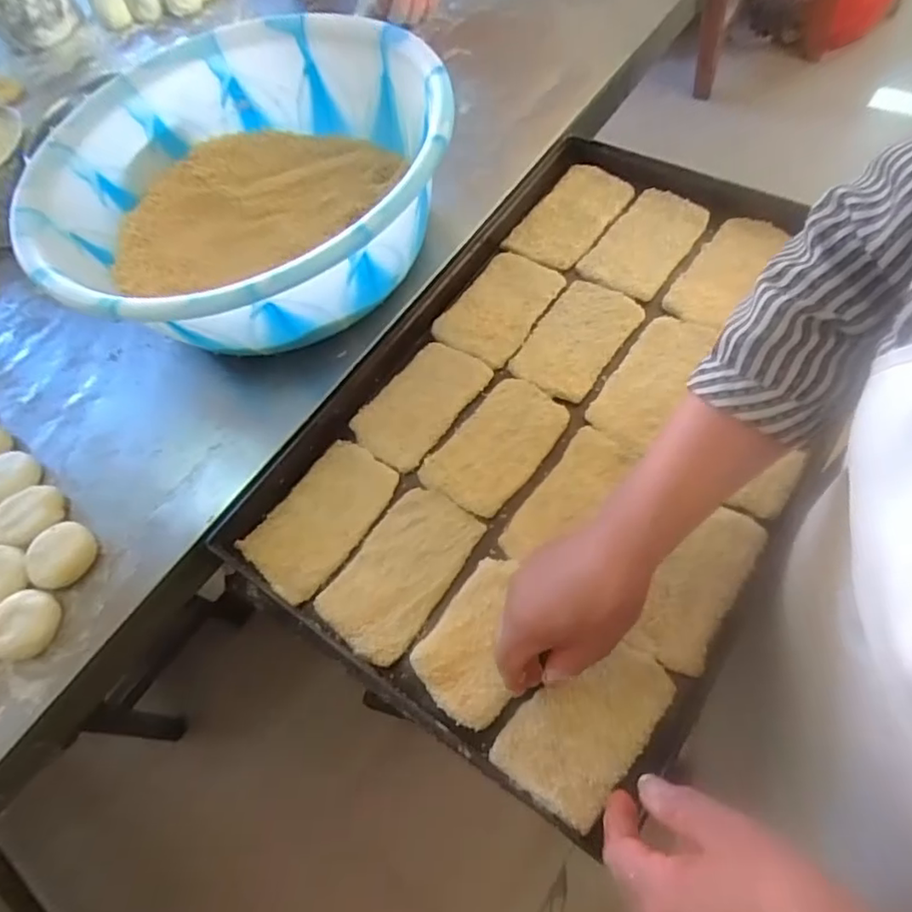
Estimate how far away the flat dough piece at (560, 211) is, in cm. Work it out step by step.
Edges: (610, 173), (531, 260)
Real size ≈ 13.4 cm
Size in the image = √((610 − 531)² + (260 − 173)²) = 118 px
Focal length ≈ 590 px
Depth = focal length × real size / size in the image = 590 × 13.4 / 118 = 67.0 cm
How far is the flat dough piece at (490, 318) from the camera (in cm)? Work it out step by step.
Edges: (531, 261), (464, 352)
Real size ≈ 12.0 cm
Size in the image = √((531 − 464)² + (352 − 261)²) = 113 px
Depth = focal length × real size / size in the image = 590 × 12.0 / 113 = 62.7 cm
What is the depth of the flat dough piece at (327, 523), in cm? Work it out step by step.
Edges: (387, 465), (269, 586)
Real size ≈ 15.6 cm
Size in the image = √((387 − 269)² + (586 − 465)²) = 169 px
Depth = focal length × real size / size in the image = 590 × 15.6 / 169 = 54.5 cm
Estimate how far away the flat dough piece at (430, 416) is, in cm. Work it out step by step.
Edges: (465, 352), (374, 457)
Real size ≈ 13.8 cm
Size in the image = √((465 − 374)² + (457 − 352)²) = 139 px
Depth = focal length × real size / size in the image = 590 × 13.8 / 139 = 58.6 cm
